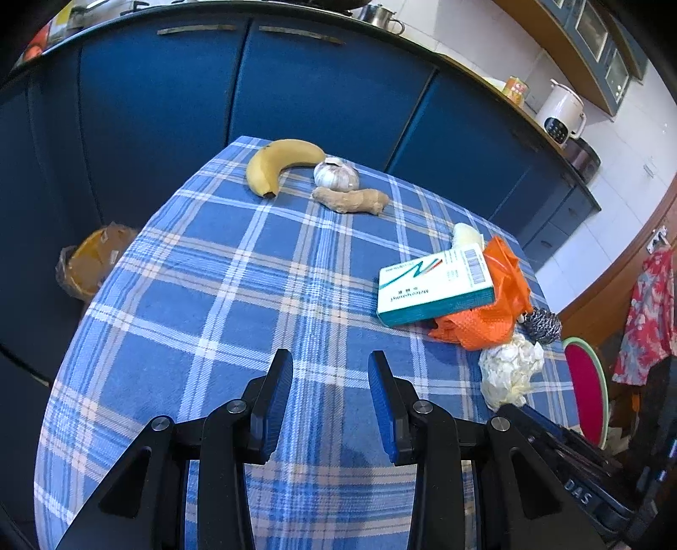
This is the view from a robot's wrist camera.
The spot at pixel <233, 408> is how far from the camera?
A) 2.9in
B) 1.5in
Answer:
A
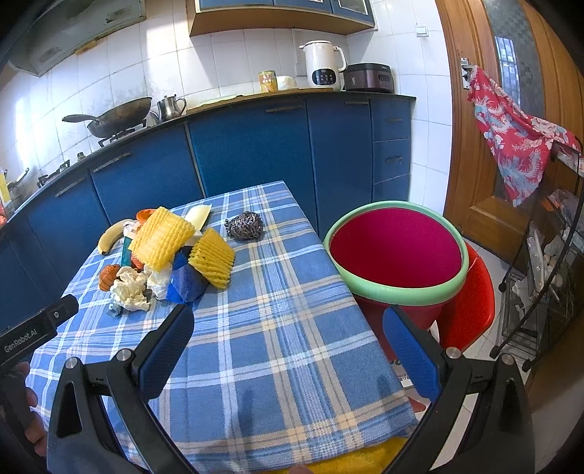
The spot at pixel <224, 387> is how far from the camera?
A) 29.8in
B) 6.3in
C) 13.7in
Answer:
B
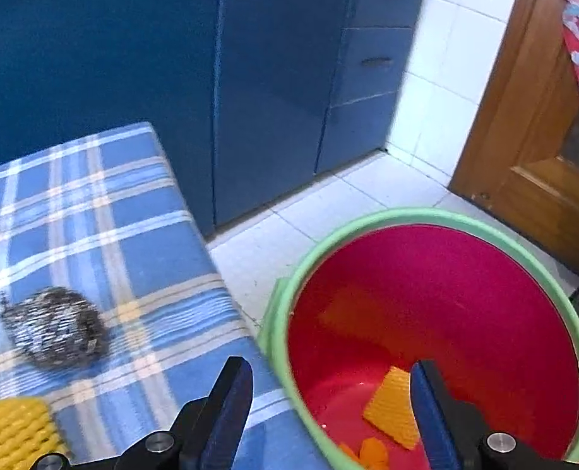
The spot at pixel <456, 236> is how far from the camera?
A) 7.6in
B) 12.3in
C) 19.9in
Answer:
B
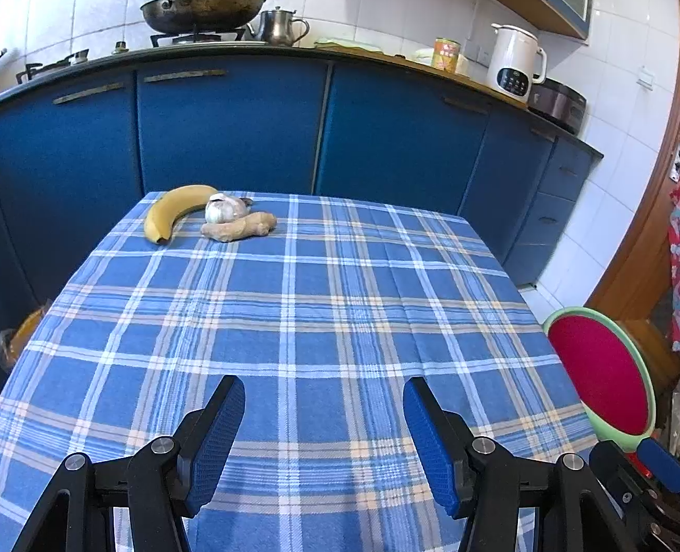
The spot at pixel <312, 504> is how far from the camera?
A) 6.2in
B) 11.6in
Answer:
A
